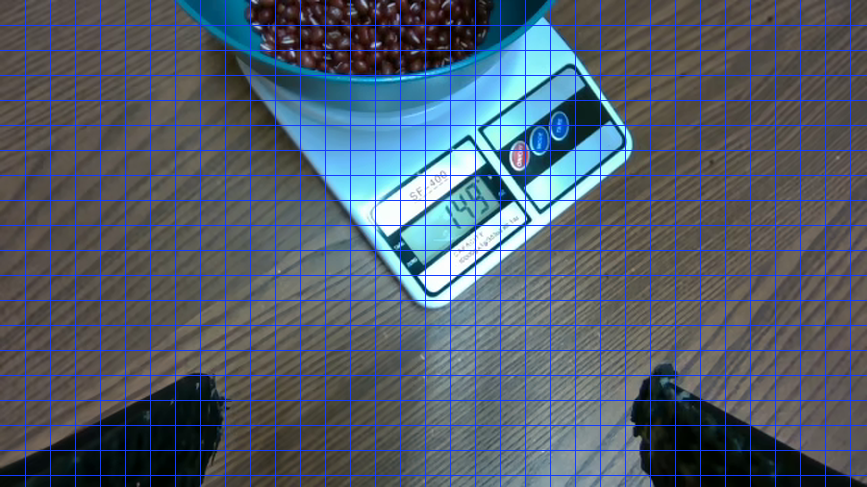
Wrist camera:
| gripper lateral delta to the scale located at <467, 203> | Right: 0.016 meters |
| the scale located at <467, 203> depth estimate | 0.228 meters |
